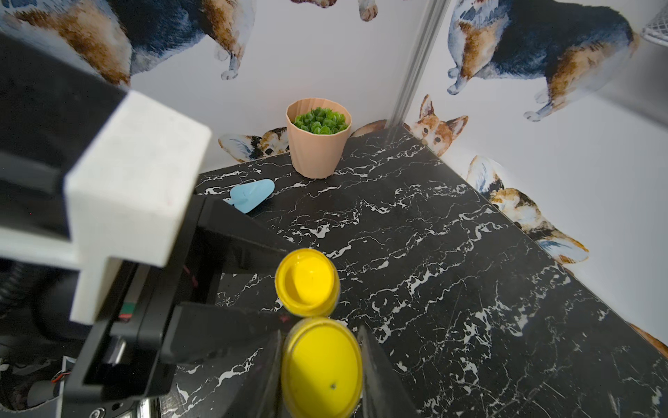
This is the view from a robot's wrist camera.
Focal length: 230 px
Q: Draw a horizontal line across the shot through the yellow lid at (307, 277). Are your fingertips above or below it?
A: below
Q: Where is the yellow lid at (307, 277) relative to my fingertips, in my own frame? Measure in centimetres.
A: 0.9 cm left, then 0.9 cm up, then 2.7 cm forward
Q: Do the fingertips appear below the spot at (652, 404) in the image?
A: no
